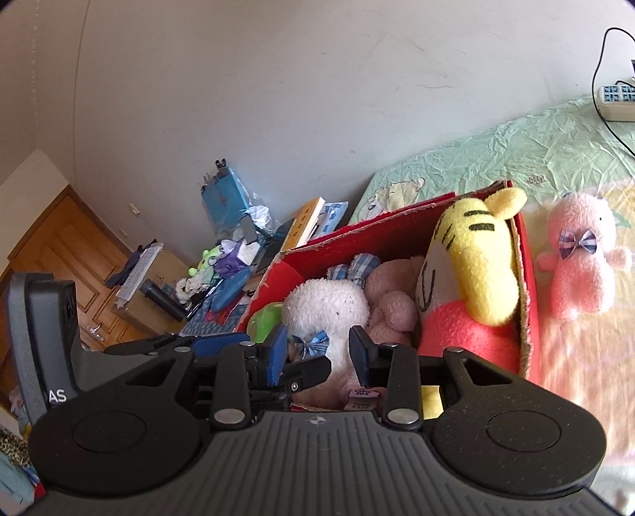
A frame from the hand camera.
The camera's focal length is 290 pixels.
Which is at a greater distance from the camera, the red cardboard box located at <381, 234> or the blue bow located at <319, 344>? I'd go with the red cardboard box.
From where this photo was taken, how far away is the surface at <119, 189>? Estimated at 1461 mm.
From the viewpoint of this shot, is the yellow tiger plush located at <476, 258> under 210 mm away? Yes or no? yes
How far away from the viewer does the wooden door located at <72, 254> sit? 1869 mm or so.
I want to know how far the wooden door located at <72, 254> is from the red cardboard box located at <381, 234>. About 2676 mm apart.
